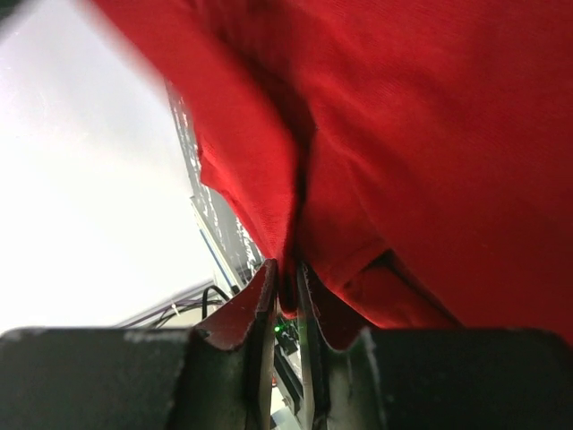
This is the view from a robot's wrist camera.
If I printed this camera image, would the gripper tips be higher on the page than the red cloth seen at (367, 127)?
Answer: no
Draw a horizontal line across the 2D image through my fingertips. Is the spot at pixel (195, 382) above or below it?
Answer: below
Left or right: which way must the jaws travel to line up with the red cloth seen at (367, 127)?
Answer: right
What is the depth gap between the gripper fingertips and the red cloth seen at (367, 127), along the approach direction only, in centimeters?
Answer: 1.0
